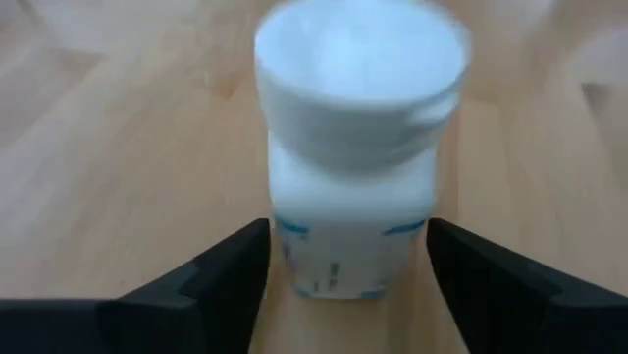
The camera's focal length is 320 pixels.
Judging by depth only, is the spot at 39,193 nearer to the viewer than the spot at 258,265?
no

What's the z-distance of the spot at 204,66 from the camera? Reply in plain English.
Along the camera's viewing axis, the spot at 204,66 is 7.5 inches out.

The spot at 612,143 — depth? Reply in plain English.
The spot at 612,143 is at a depth of 5.9 inches.

How much distance separates the camera from the spot at 26,228? Reply in plain English.
In camera coordinates, the spot at 26,228 has a depth of 5.0 inches.

Along the viewing direction, how far away is the spot at 333,152? Reply in plain English.
In camera coordinates, the spot at 333,152 has a depth of 2.8 inches.

